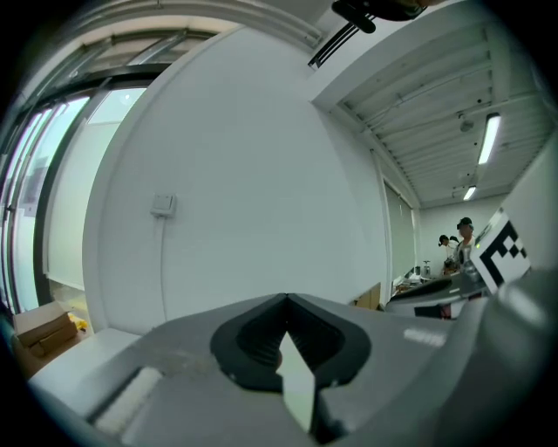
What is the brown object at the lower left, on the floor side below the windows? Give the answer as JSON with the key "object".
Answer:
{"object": "cardboard box"}
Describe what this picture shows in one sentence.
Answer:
A fisheye view from a gripper camera shows black gripper fingers over a grey surface in a white-walled room, with tall windows on the left and people working in the background on the right.
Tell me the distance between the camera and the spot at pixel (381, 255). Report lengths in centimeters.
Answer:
115.4
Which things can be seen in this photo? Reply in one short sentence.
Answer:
A black gripper, a grey table, a white wall with a small white box on it, windows, a cardboard box, ceiling lights, a black-and-white marker and some people are in view.
